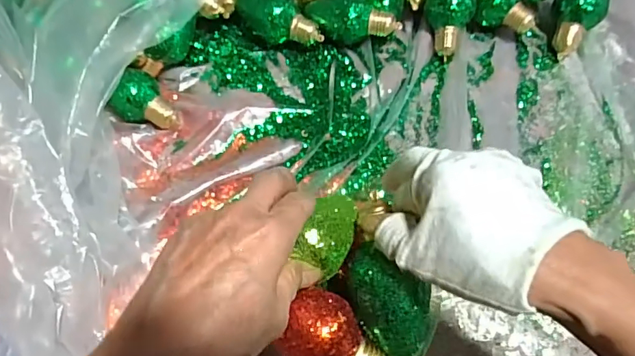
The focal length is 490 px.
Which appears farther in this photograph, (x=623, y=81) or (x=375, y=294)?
(x=623, y=81)

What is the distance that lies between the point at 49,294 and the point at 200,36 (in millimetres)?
345

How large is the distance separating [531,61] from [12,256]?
1.758ft

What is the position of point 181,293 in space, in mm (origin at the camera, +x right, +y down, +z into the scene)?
(-58, 49, 201)

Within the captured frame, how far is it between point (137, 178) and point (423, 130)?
0.964 feet

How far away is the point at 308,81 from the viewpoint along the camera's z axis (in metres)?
0.541

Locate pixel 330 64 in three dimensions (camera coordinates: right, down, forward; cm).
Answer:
(1.4, -12.4, 55.0)

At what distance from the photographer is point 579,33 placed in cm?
54.5

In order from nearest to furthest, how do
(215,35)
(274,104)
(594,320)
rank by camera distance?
(594,320), (274,104), (215,35)

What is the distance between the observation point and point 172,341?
18.9cm

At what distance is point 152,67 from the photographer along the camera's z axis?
53.3cm

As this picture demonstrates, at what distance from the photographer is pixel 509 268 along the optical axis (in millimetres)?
228

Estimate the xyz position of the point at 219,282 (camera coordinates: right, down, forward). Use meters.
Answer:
(-0.043, 0.046, 0.207)

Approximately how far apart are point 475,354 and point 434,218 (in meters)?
0.211

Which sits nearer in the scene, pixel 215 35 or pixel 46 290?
pixel 46 290

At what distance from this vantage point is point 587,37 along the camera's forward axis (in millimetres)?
559

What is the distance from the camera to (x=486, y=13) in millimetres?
559

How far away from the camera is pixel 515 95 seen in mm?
529

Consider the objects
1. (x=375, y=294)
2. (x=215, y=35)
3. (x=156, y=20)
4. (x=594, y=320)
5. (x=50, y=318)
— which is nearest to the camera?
(x=594, y=320)

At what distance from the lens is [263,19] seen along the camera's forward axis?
53.6 centimetres

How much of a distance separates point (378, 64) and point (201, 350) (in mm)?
425

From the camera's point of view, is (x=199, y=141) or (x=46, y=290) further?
(x=199, y=141)

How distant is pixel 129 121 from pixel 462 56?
36.2 cm
